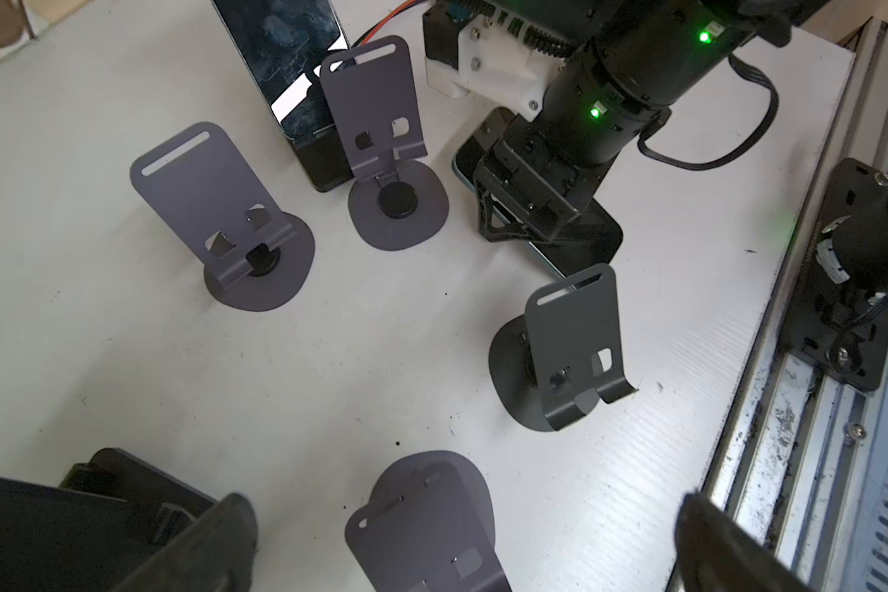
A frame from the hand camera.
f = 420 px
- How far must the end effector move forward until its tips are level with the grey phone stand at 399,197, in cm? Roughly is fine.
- Roughly 29 cm
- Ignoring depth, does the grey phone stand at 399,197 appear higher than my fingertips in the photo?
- Yes
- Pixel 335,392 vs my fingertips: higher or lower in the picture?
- Higher
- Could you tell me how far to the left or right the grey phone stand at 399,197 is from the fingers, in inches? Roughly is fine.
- 2 in left
